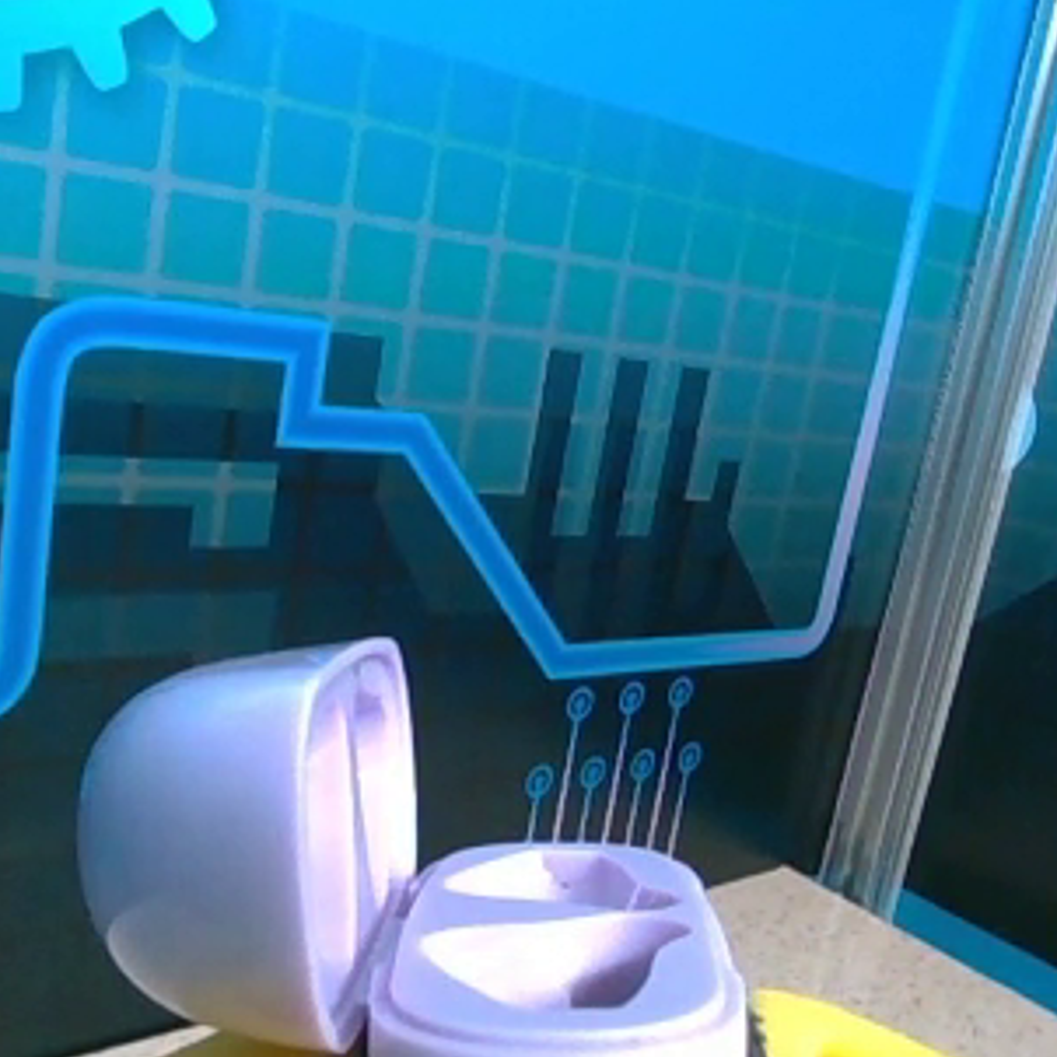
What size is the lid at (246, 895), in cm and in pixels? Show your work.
True size ~ 2.1 cm
Opposite edges: (246, 659), (246, 1034)
Apparent size = 1034 - 659 = 375 px
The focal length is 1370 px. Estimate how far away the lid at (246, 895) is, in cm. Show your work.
Distance from the camera = focal length * true size / apparent size = 1370 * 2.1 / 375 = 7.7 cm
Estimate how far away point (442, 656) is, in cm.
61.0
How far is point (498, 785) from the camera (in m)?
0.66
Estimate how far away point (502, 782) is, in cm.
65.7
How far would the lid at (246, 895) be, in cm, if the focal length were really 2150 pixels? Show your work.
Distance from the camera = focal length * true size / apparent size = 2150 * 2.1 / 375 = 12.0 cm
